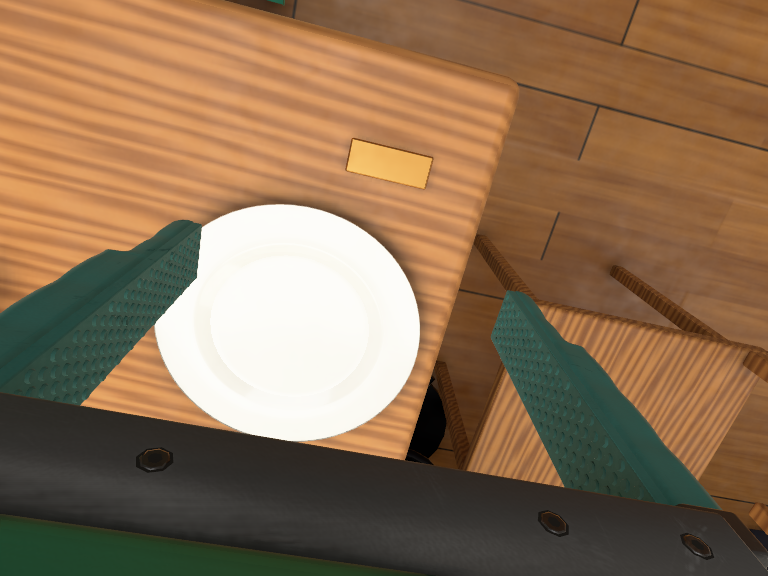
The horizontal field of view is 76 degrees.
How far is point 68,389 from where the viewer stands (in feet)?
0.368

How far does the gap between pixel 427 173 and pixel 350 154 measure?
7.1cm

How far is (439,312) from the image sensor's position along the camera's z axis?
1.625 ft

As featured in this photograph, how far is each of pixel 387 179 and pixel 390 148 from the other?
1.07 inches

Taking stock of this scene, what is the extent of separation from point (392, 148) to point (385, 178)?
0.088 feet

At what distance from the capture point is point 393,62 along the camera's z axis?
40.9cm

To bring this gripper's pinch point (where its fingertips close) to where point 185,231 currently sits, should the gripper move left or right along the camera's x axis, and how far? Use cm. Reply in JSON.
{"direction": "left", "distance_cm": 6.2}

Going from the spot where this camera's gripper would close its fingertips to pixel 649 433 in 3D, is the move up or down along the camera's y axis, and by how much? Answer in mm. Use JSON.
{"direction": "down", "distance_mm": 39}

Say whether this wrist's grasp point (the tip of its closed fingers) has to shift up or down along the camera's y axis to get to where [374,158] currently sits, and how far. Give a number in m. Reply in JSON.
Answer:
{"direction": "up", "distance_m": 0.113}

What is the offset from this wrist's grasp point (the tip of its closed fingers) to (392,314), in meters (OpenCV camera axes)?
(0.021, 0.028, 0.272)

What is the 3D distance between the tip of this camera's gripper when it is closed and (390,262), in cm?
25.2

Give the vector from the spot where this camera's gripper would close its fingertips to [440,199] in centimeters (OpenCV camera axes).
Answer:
(6.5, -8.0, 24.5)

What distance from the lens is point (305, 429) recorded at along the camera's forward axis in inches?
20.74

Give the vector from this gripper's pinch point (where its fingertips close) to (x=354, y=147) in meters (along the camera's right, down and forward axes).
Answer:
(-0.013, -0.121, 0.221)

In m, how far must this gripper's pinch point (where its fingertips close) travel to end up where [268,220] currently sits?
0.257

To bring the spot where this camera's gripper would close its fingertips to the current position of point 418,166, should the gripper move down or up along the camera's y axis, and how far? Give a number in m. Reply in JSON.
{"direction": "up", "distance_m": 0.107}

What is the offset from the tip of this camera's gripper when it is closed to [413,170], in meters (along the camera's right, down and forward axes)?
(0.039, -0.103, 0.230)

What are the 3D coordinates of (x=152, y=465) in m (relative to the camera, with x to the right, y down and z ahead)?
(-0.031, 0.024, 0.066)

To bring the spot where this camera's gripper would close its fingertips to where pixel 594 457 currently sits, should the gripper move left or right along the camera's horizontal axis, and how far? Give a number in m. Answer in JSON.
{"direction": "right", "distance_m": 0.066}

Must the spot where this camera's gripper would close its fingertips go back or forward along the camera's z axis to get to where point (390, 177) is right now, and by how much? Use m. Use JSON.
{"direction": "forward", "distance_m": 0.232}
